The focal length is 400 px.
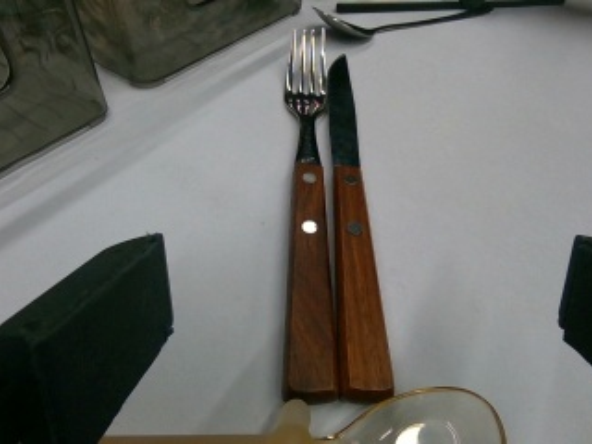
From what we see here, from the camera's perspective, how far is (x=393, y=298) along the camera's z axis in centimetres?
14.7

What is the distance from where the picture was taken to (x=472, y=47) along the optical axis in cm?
28.9

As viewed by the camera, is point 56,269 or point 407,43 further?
point 407,43

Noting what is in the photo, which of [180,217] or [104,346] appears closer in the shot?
[104,346]

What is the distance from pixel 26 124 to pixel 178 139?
58mm

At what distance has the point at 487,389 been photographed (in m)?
0.127

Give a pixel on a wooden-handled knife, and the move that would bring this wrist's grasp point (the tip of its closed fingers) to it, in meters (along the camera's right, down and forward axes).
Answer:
(354, 259), offset (0.002, 0.006, 0.032)

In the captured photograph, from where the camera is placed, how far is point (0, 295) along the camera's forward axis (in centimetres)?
13.9

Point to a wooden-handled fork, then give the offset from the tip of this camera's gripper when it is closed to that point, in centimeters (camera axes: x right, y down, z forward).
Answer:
[308,250], offset (-1.5, 0.3, 3.3)

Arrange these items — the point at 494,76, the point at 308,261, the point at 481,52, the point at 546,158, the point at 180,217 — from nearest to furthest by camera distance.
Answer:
the point at 308,261 → the point at 180,217 → the point at 546,158 → the point at 494,76 → the point at 481,52

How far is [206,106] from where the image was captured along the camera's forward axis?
0.701 ft

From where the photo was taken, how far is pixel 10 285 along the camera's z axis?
14.1cm

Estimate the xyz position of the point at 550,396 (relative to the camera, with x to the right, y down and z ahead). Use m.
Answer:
(0.085, 0.058, 0.126)

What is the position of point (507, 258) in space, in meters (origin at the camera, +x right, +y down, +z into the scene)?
(0.090, 0.015, 0.163)

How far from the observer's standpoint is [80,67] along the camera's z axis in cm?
17.6

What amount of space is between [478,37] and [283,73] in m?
0.169

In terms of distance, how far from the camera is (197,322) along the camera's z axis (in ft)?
0.448

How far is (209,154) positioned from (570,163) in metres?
0.191

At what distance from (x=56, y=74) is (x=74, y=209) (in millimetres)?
56
